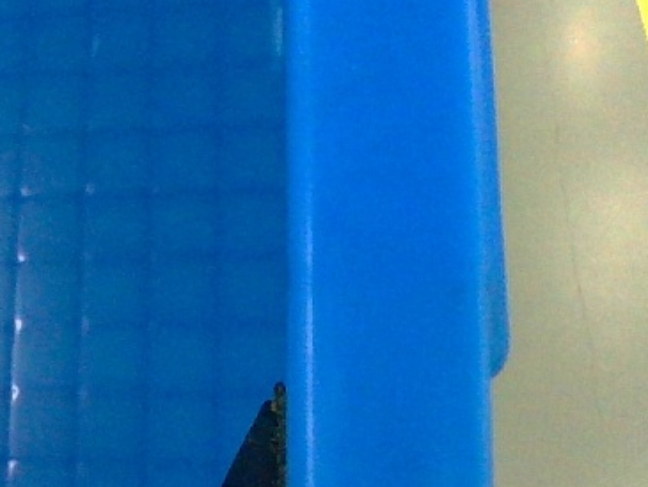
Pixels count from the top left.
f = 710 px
Operator: Length of the straight line joining the surface at column 54, row 354 and the crate near column 59, row 217?
Robot: 4.3 centimetres
Operator: Estimate the distance that separates the surface at column 389, row 159 and the surface at column 641, row 415.
Robot: 129.3 centimetres
Operator: Depth check: which is nearer the camera, the surface at column 389, row 159 or the surface at column 54, row 354?
Robot: The surface at column 389, row 159
Operator: please estimate depth for the crate near column 59, row 217
Robot: 21.7 centimetres
